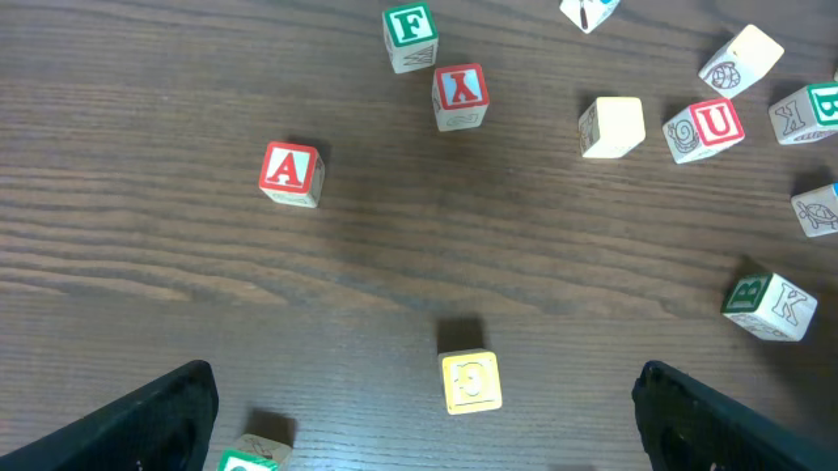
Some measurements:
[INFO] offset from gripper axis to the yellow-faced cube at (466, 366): 2.5 centimeters right and 9.5 centimeters down
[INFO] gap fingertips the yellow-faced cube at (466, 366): 14.5 centimeters
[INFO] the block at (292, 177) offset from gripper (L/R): 7.5 centimeters left
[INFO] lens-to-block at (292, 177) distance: 24.9 centimeters
